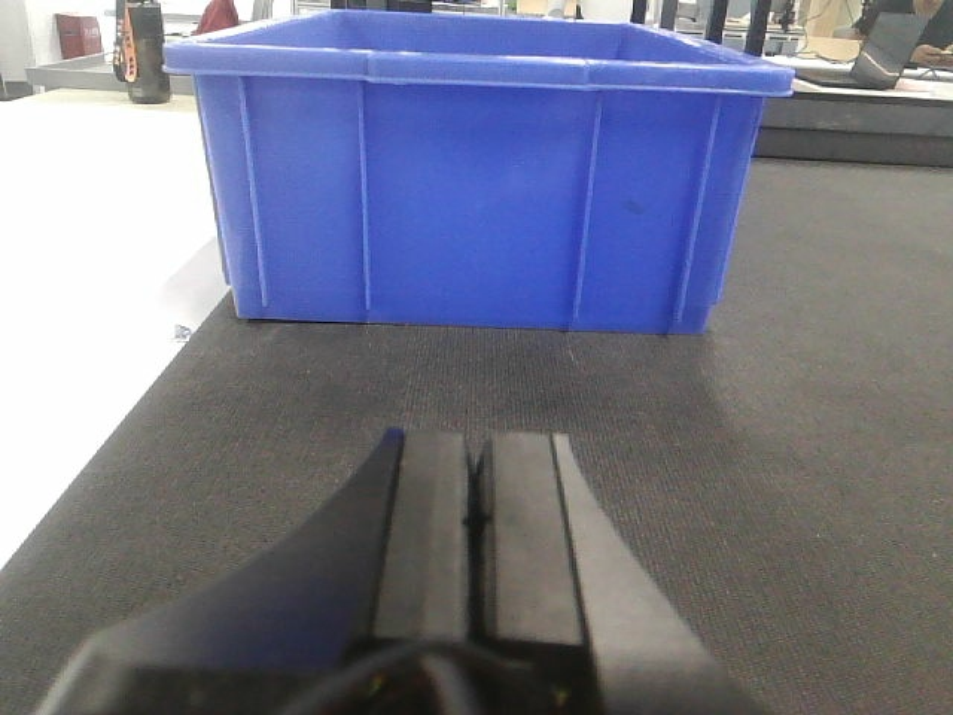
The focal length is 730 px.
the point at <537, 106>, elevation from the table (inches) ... 5.8
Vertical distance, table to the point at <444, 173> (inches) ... 4.2
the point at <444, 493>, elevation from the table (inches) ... 5.7
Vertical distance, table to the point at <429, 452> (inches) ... 5.7
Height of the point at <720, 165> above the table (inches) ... 4.5
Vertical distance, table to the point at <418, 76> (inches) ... 6.4
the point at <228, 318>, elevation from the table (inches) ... 0.0
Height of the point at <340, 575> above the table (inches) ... 5.9
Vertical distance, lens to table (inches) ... 8.1
